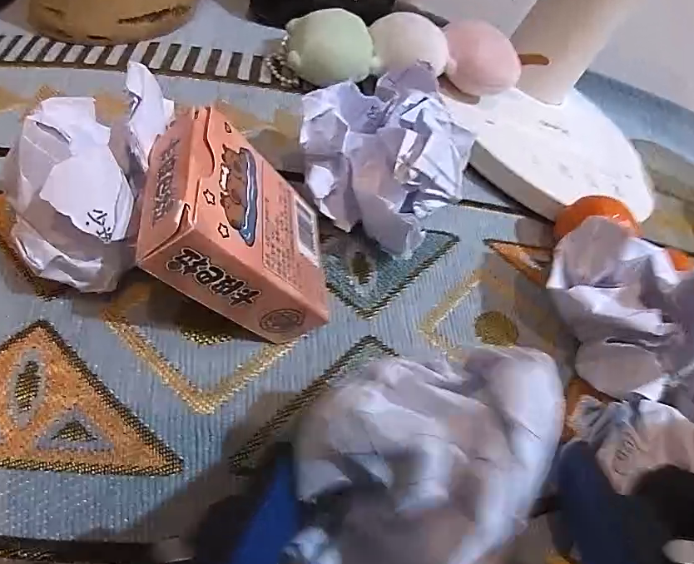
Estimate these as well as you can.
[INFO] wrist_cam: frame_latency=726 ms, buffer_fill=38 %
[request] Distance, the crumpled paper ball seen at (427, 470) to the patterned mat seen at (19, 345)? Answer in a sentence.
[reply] The patterned mat seen at (19, 345) lies at a distance from the crumpled paper ball seen at (427, 470) of about 11 cm.
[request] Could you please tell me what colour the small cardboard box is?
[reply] The box is a salmon pink or light orange colour.
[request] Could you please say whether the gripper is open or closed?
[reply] Open, around a paper ball.
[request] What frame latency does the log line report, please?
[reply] 726 ms
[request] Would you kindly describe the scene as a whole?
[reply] Several crumpled balls of white paper lie on a light blue patterned cloth, with a small printed carton leaning among them. Behind them are a row of soft-looking green, white and pink balls and a white round base with a post. Something round and orange is partly hidden by paper on the right.
